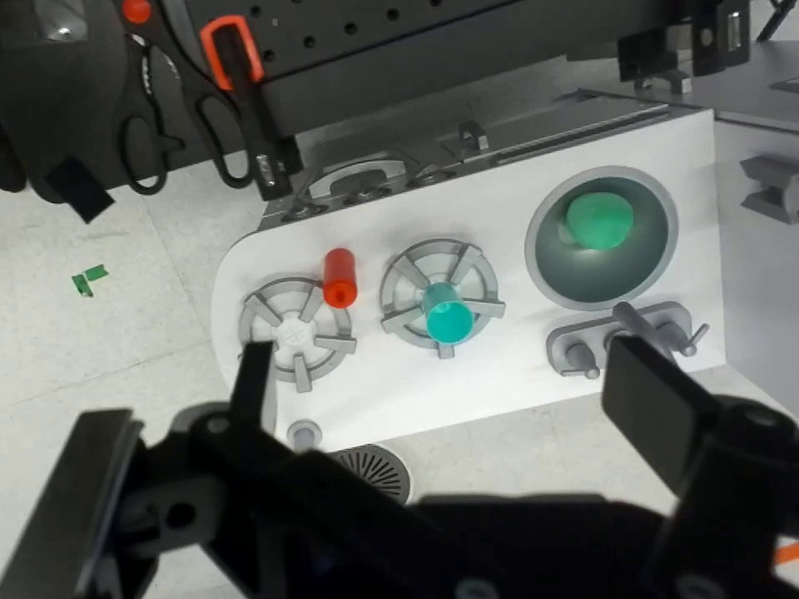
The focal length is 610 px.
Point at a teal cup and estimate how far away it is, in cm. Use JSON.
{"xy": [449, 319], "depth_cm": 64.7}
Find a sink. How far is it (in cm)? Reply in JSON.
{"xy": [671, 240], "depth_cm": 69.6}
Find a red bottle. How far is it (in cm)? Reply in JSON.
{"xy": [339, 274], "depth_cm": 64.6}
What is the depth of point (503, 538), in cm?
8.8
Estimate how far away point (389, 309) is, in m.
0.717
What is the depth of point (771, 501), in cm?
8.7
